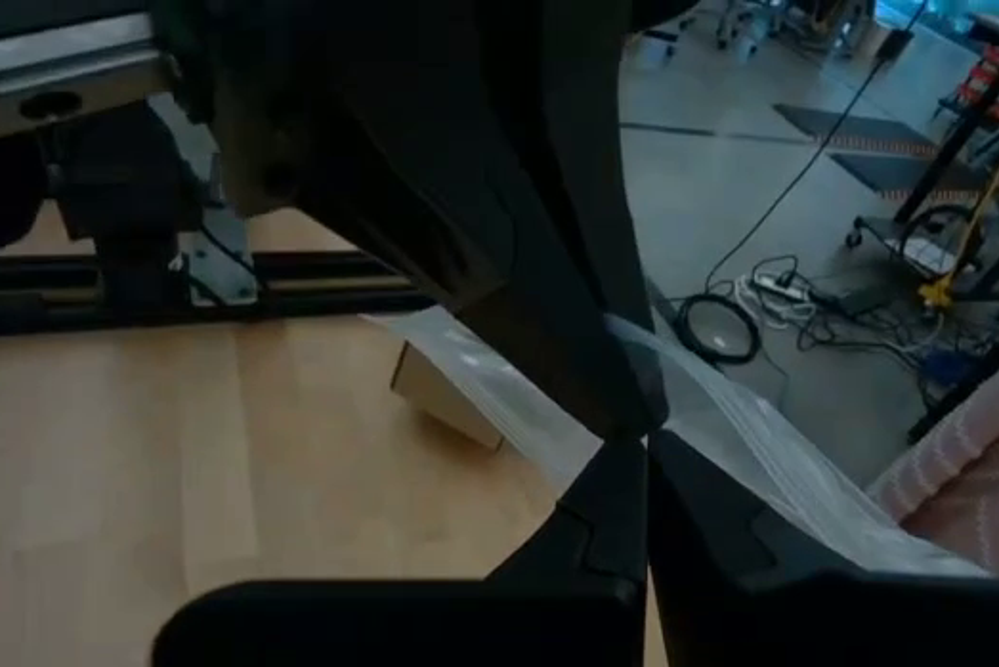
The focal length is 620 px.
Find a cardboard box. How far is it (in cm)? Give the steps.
Position in the image: (421, 385)
Opposite edges: (397, 361), (478, 442)
Apparent size = √((478 − 397)² + (442 − 361)²) = 115 px
Actual size ≈ 9.0 cm
Depth = focal length × actual size ÷ apparent size = 620 × 9.0 ÷ 115 = 48.5 cm
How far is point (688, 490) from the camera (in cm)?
7.7
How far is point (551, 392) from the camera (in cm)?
10.4
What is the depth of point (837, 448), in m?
1.809
